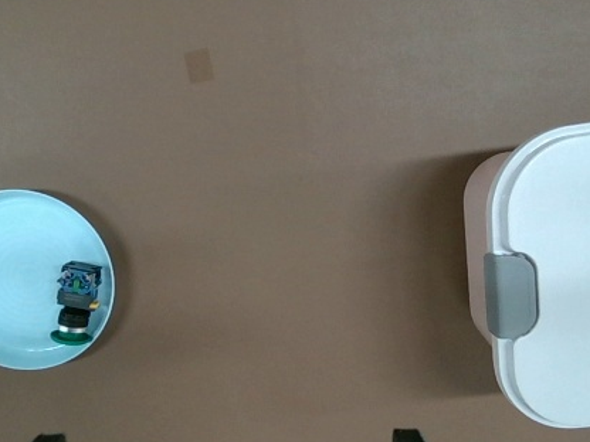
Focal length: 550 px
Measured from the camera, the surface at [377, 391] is 58 centimeters away.
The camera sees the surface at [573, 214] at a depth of 41 centimeters.
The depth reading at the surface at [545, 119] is 55 centimeters.
